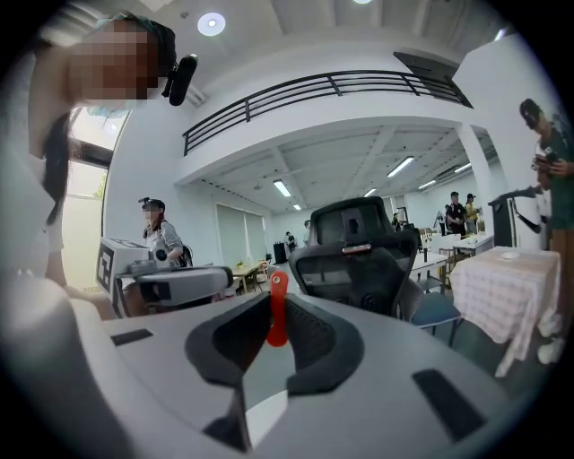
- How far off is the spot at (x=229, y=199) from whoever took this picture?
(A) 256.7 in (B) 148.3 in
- B
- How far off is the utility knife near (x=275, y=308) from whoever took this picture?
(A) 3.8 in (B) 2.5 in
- A
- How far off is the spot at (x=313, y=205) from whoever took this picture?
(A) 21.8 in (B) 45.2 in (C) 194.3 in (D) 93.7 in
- C
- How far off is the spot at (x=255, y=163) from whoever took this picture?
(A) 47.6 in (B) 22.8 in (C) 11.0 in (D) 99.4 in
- D
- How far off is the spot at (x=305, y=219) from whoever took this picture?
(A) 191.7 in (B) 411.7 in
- A
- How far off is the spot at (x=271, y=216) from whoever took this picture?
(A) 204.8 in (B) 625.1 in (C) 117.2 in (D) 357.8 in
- A
